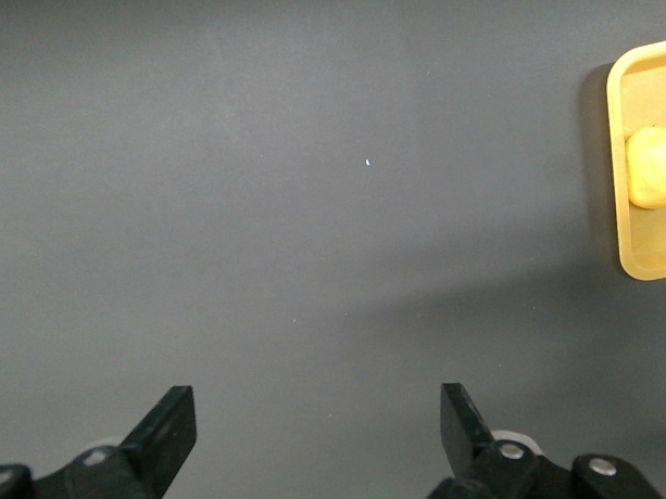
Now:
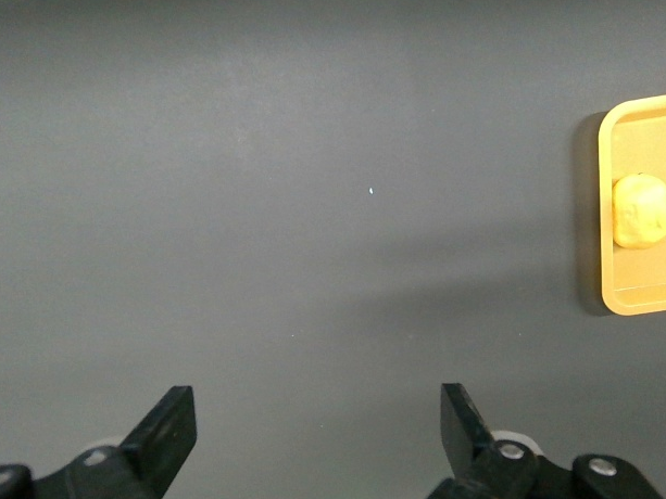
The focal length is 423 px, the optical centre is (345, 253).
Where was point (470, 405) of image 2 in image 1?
on the gripper
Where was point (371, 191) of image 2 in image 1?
[367, 163]
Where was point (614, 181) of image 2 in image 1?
[626, 137]
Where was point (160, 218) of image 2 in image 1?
[149, 203]
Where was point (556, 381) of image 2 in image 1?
[576, 355]
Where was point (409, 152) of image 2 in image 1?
[405, 118]
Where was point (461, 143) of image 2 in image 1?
[460, 106]
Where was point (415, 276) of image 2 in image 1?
[419, 250]
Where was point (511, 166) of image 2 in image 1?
[514, 127]
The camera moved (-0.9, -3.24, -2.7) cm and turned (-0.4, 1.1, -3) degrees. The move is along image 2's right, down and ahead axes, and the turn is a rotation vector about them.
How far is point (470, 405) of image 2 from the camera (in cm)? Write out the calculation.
In image 1: it moves with the camera, so can't triangulate
Depth ≈ 13.3 cm
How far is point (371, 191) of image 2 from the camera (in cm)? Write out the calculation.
In image 1: (367, 163)
Lens distortion: small
With the camera's turn undone = (367, 163) rotated by (0.4, -1.1, 3) degrees = (364, 161)
Disparity in y = 161 - 191 = -30 px
Pixels from centre = 161 - 253 = -92 px
Depth = (focal length × move down - pixels from centre × move ahead) / disparity = (423 × (-3.24) - (-92) × (-2.7)) / (-30) = (-1370.52 - 248.4) / (-30) = -1618.92 / (-30) = 54.0 cm
